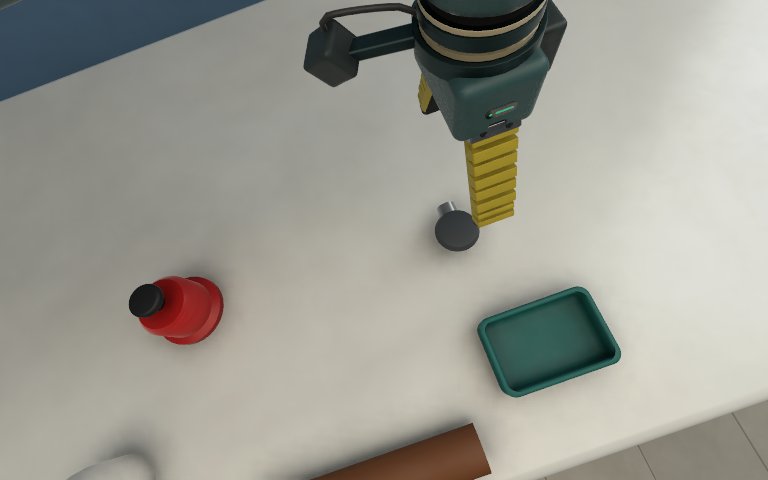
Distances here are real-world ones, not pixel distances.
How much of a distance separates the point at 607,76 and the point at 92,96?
796 millimetres

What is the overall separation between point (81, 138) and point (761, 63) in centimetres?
97.0

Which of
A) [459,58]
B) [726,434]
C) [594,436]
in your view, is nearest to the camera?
[459,58]

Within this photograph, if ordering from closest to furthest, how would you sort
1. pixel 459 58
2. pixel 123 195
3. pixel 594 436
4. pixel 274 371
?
pixel 459 58
pixel 594 436
pixel 274 371
pixel 123 195

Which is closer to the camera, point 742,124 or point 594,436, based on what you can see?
point 594,436

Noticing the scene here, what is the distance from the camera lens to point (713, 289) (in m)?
0.380

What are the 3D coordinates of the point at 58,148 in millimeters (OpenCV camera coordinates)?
(-520, -146, 575)

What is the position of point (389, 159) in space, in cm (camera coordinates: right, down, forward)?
(0.7, -10.8, 48.4)

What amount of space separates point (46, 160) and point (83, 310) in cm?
27.6

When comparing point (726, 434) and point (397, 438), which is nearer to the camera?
point (397, 438)

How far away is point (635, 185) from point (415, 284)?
28.6 centimetres

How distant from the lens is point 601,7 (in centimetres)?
51.6

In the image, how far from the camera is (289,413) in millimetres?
399

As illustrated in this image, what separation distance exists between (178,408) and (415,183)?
391 mm

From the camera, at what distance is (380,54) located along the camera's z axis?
0.661ft

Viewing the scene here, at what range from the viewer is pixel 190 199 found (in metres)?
0.508

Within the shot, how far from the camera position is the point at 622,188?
0.428 m

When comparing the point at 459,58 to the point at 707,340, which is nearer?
the point at 459,58

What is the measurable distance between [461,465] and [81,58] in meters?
1.539

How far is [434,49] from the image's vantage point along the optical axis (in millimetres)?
184

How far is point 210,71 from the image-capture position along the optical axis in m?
0.583

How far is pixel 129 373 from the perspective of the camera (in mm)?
439

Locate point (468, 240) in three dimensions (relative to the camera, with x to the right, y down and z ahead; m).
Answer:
(0.093, 0.001, 0.394)
